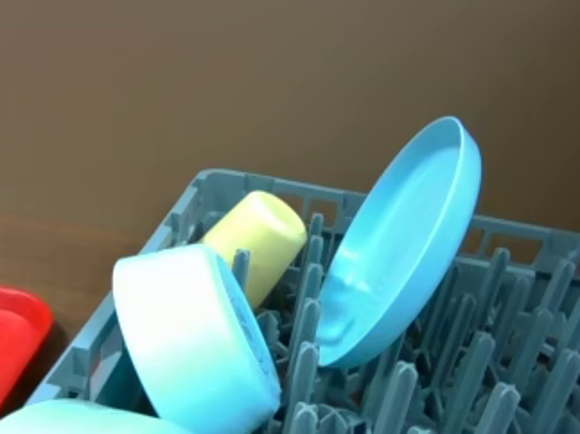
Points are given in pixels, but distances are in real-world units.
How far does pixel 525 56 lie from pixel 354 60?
0.157 metres

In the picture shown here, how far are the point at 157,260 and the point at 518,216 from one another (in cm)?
45.9

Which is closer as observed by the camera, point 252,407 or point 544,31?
point 252,407

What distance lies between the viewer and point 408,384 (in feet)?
1.030

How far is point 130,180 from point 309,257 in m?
0.245

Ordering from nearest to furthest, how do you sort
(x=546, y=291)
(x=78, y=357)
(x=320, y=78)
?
(x=78, y=357) → (x=546, y=291) → (x=320, y=78)

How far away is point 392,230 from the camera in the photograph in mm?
467

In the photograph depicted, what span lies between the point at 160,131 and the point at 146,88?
0.146 feet

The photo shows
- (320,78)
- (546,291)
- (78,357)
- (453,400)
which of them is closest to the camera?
(78,357)

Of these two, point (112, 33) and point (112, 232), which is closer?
point (112, 33)

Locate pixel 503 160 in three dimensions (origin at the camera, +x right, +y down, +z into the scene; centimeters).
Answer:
(21.1, -5.5, 61.4)

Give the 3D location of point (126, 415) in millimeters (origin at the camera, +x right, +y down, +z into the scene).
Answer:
(-55, 66, 186)

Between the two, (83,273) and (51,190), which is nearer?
(83,273)

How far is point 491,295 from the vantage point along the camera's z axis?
0.509m

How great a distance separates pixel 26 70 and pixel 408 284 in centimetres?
44.3

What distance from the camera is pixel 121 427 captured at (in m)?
0.175

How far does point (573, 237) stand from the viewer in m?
0.547

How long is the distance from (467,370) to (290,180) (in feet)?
0.963

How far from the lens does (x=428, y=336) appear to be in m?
0.483

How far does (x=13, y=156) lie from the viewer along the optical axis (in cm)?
59.1

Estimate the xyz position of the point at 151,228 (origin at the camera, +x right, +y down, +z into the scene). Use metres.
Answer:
(-0.152, 0.013, 0.625)

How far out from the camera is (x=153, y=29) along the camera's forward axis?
554mm

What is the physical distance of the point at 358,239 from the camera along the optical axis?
1.610ft
